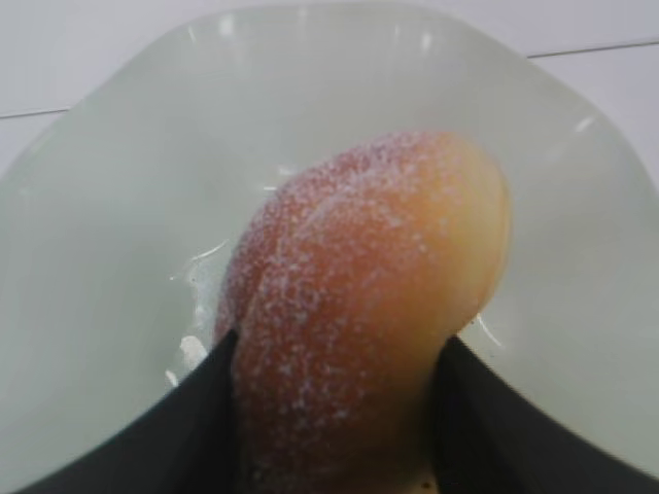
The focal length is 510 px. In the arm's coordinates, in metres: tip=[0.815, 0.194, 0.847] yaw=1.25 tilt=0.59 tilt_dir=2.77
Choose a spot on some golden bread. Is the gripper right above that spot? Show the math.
Golden bread: pixel (360, 309)
Where the gripper would land: (340, 364)
Error right in the image ≈ 0.002 m
Error up in the image ≈ 0.010 m
Image right, in the arm's axes = (cos(yaw), sin(yaw)) = (cos(1.25), sin(1.25)) = (0.315, 0.949)
Image up, in the arm's axes = (-sin(yaw), cos(yaw)) = (-0.949, 0.315)
Move = error right × image right + error up × image up = 0.002 × (0.315, 0.949) + 0.010 × (-0.949, 0.315) = (-0.009, 0.005) m
Target = tip + move = (0.815, 0.194) + (-0.009, 0.005) = (0.806, 0.199) m
Distance to move = √((-0.009)² + 0.005²) = 0.010 m
Lined up (within 0.02 m)? 0.010 < 0.02, so yes
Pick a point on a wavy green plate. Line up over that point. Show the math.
Wavy green plate: pixel (103, 206)
Where the gripper would land: (340, 364)
Error right in the image ≈ -0.076 m
Error up in the image ≈ 0.048 m
Image right, in the arm's axes = (cos(yaw), sin(yaw)) = (cos(1.25), sin(1.25)) = (0.315, 0.949)
Image up, in the arm's axes = (-sin(yaw), cos(yaw)) = (-0.949, 0.315)
Move = error right × image right + error up × image up = -0.076 × (0.315, 0.949) + 0.048 × (-0.949, 0.315) = (-0.069, -0.057) m
Target = tip + move = (0.815, 0.194) + (-0.069, -0.057) = (0.746, 0.137) m
Distance to move = √((-0.069)² + (-0.057)²) = 0.089 m
Lined up already (within 0.02 m)? 0.089 ≥ 0.02, so no
